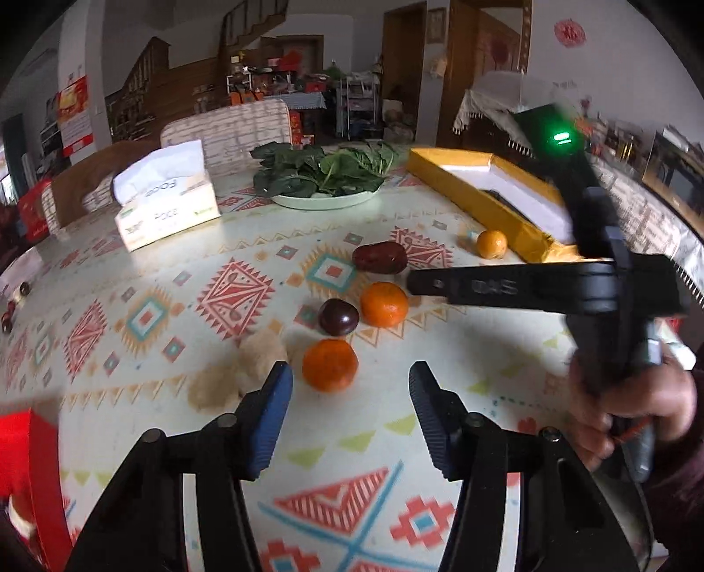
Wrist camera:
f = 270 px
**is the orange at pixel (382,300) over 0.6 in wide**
yes

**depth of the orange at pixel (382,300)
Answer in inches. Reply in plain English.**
It's about 7.3 in away.

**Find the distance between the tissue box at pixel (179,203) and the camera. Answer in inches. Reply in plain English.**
Somewhere near 10.6 in.

